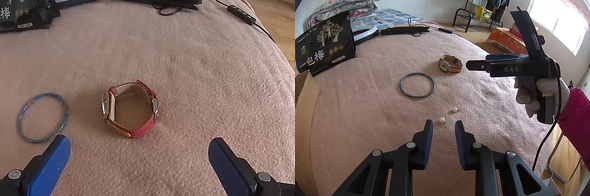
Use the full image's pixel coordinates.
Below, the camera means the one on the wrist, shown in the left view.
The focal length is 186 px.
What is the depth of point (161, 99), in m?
0.21
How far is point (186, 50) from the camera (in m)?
0.26
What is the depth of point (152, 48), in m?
0.27
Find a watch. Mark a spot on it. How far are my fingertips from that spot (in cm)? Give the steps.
Where the fingertips would meet: pixel (139, 135), depth ≈ 12.9 cm
Watch: pixel (131, 108), depth ≈ 19.8 cm
Ahead = object depth − fingertip depth = 19.8 − 12.9 = 6.9 cm
Right of the fingertips ≈ -0.8 cm
Down from the fingertips ≈ -1.1 cm
Straight-line distance = √(ahead² + right² + down²) = √(6.9² + (-0.8)² + (-1.1)²) = 7.0 cm
